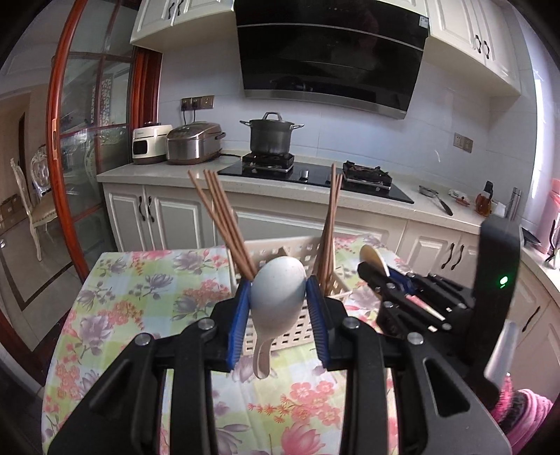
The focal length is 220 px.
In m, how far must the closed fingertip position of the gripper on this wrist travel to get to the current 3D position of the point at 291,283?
0.012

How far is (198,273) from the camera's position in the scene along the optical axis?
0.429 metres

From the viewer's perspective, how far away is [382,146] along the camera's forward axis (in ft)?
3.628

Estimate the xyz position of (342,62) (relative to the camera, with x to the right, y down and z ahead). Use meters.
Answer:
(0.309, -0.814, 0.778)

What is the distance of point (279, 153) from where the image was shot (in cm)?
91.9

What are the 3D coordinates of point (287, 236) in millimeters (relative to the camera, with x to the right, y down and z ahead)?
(32, 24, 825)

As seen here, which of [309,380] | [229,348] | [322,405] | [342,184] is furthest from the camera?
[342,184]

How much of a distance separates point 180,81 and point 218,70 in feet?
0.981

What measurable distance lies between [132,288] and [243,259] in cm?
28.2

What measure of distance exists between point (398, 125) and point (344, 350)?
135.2cm

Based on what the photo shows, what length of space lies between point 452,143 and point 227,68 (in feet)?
4.986

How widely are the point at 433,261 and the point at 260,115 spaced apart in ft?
3.942

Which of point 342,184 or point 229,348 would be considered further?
point 342,184

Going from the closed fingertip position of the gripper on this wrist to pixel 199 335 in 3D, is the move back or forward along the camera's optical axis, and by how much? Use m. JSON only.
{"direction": "back", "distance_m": 0.061}

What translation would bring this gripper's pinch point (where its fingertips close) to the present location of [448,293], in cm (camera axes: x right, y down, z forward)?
(15.7, 2.3, 1.8)

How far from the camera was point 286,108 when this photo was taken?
1118 mm

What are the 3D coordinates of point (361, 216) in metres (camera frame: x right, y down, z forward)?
(0.293, -0.048, 0.731)

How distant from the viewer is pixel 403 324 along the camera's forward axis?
122 mm

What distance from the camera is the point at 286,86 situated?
96.0cm

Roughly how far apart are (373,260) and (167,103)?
5.361 ft

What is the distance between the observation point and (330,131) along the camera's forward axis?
3.714 feet

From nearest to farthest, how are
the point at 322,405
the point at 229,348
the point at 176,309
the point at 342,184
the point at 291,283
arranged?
the point at 229,348
the point at 291,283
the point at 322,405
the point at 176,309
the point at 342,184

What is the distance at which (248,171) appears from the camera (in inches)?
34.29

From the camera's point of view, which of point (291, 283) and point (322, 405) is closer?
point (291, 283)

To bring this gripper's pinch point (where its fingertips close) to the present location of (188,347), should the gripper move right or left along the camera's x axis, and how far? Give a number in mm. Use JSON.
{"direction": "left", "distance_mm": 31}

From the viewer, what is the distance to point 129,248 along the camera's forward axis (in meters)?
1.066

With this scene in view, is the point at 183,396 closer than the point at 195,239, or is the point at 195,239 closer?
the point at 183,396
